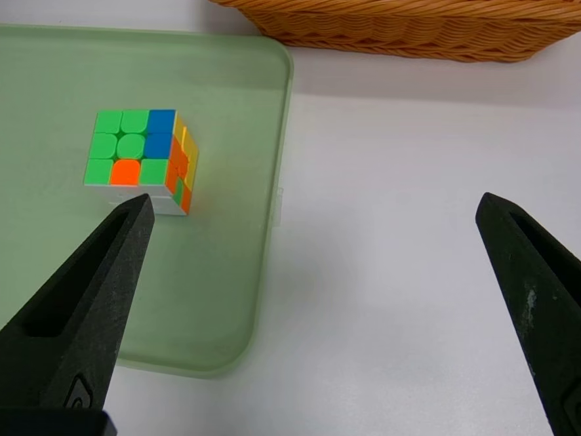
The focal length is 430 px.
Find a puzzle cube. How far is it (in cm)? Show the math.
Position in the image: (143, 148)
Edge pixels: (90, 146), (196, 167)
Apparent span = sqrt((196 - 90)^2 + (167 - 146)^2) = 108 px
Real span ≈ 7.5 cm
Distance = focal length * real span / apparent span = 430 * 7.5 / 108 = 29.9 cm
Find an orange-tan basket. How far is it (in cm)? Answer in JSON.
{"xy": [461, 23], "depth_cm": 28.7}
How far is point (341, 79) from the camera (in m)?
0.350
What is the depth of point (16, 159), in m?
0.349
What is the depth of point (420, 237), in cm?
30.4
